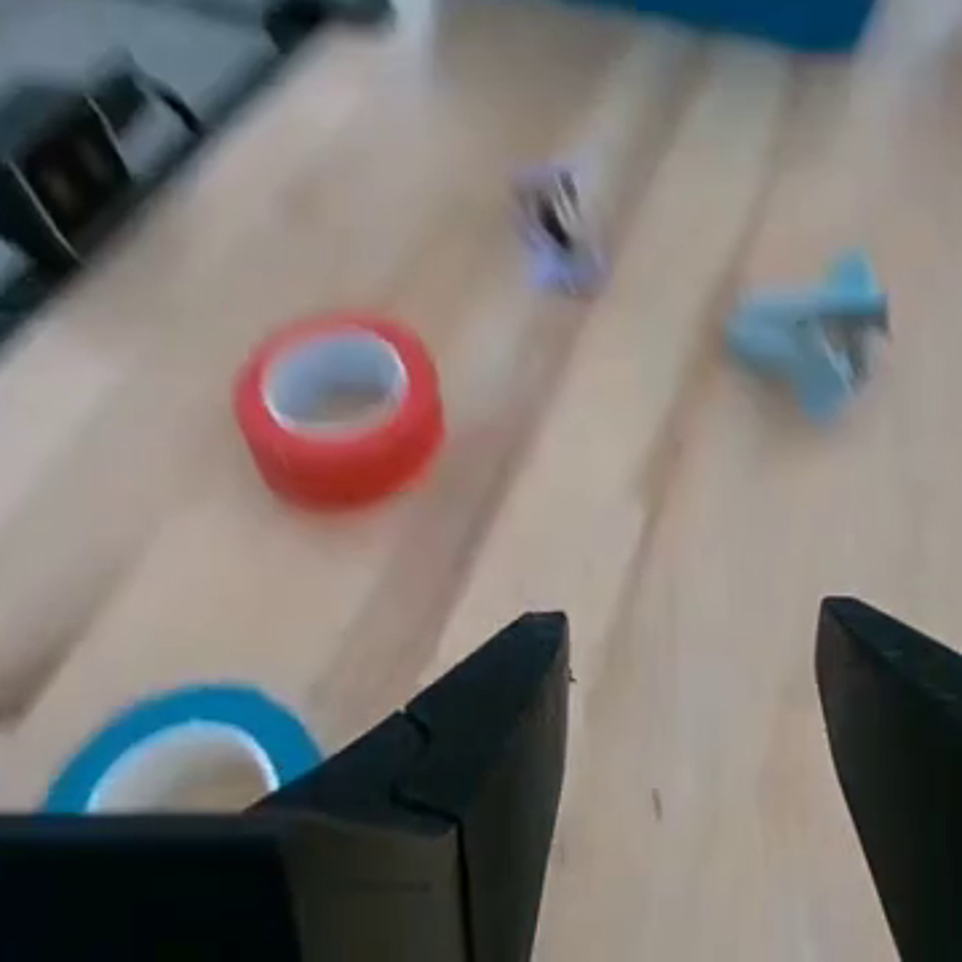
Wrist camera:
(1) Counting pixel rows from the top of the image, which of the blue tape roll @ <225, 706> or the red tape roll @ <340, 412> has the lower row index?
Solution: The red tape roll.
(2) If arms enter from the left and right edges of the photo and the nearer arm always does the grasp, should the left arm take the blue tape roll @ <225, 706>?
Solution: Yes.
